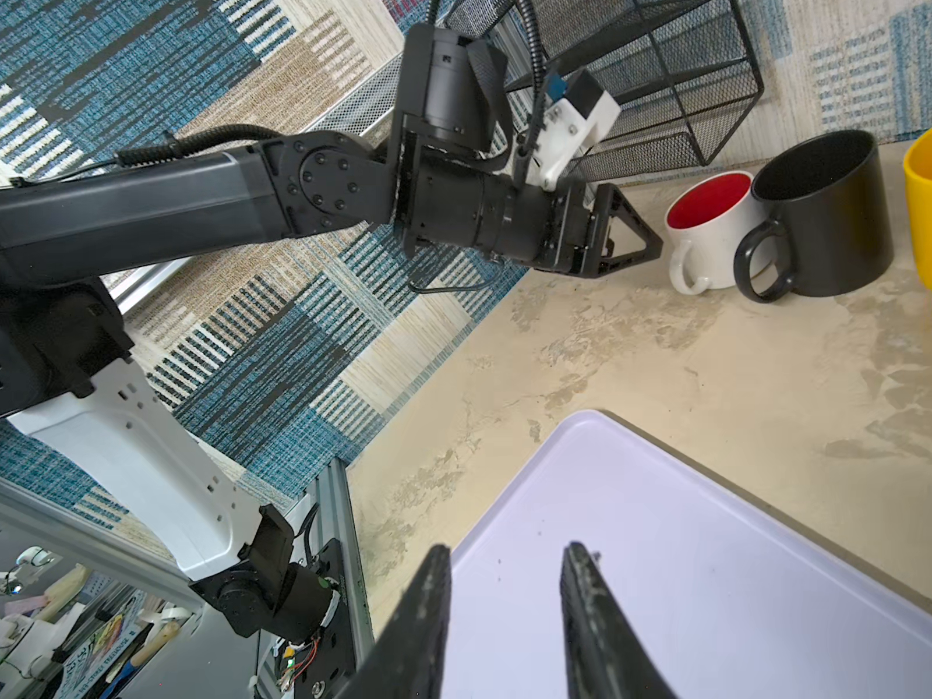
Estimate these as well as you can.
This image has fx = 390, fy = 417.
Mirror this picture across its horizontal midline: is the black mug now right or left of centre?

right

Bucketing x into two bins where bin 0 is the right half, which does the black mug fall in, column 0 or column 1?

column 0

